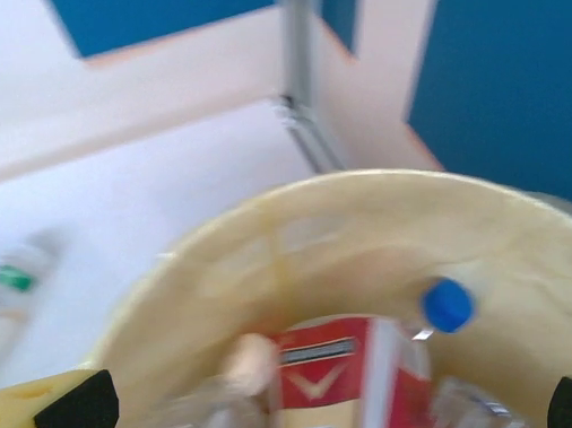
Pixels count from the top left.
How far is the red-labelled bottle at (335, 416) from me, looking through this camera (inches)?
about 7.1 inches

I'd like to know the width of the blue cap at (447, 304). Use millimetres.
about 32 millimetres

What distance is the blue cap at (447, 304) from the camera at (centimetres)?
about 26.8 centimetres

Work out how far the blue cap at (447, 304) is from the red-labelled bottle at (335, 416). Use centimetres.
about 11.6 centimetres

